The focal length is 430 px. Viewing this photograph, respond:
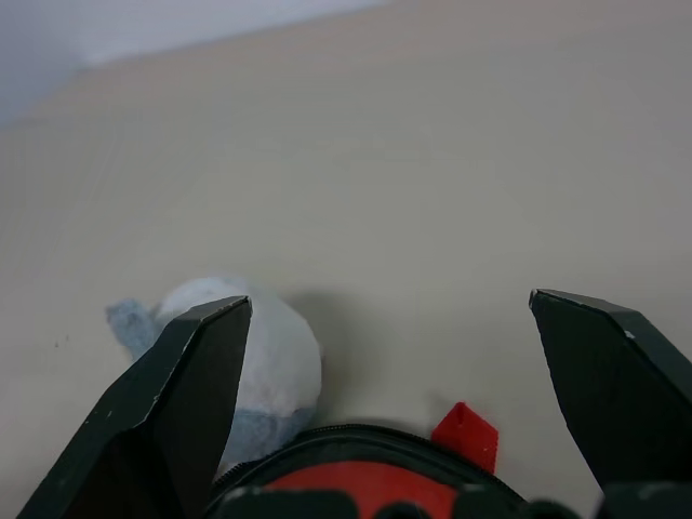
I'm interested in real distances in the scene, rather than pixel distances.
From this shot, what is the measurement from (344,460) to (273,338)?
2.16 inches

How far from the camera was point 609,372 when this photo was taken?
7.4 centimetres

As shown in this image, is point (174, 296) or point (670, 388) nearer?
point (670, 388)

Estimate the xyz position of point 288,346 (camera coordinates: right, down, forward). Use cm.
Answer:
(-2.0, 3.4, 16.5)

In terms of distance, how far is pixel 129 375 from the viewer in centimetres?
6.6

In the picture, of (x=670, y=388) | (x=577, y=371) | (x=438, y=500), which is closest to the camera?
(x=670, y=388)

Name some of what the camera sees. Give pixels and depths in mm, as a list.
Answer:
- small ball (254,363): 157 mm

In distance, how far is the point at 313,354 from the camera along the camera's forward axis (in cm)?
17.4

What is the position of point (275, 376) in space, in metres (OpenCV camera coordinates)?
(-0.024, 0.044, 0.159)

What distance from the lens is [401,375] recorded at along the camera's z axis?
0.192 metres

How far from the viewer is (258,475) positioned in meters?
0.167

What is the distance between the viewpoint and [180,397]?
66 mm

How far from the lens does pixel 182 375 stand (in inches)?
2.63

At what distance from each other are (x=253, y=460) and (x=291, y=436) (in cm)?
1.7

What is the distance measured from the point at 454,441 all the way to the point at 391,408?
0.112 ft

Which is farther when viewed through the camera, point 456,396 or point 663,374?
point 456,396

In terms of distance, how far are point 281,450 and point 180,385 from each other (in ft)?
0.390

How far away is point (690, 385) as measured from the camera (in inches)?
2.40
